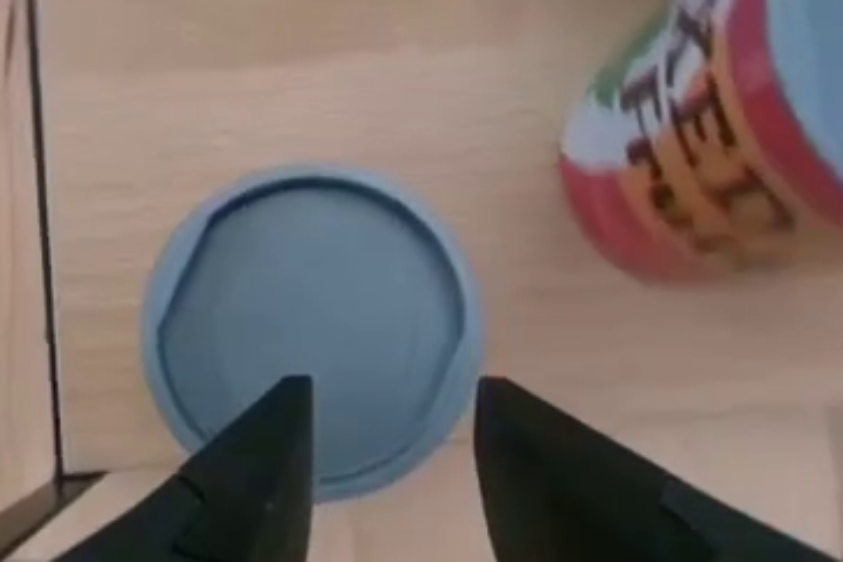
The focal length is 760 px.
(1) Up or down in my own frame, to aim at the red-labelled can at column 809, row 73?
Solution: Up
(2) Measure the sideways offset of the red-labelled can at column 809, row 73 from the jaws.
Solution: 5.5 centimeters to the right
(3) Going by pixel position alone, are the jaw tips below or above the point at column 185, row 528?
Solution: Above
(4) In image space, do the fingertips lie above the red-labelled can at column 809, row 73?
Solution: No
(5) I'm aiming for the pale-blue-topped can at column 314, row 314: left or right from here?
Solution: Left
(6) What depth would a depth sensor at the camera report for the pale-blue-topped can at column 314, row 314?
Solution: About 14.8 centimeters
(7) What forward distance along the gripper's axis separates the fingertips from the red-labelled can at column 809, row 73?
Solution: About 0.8 centimeters
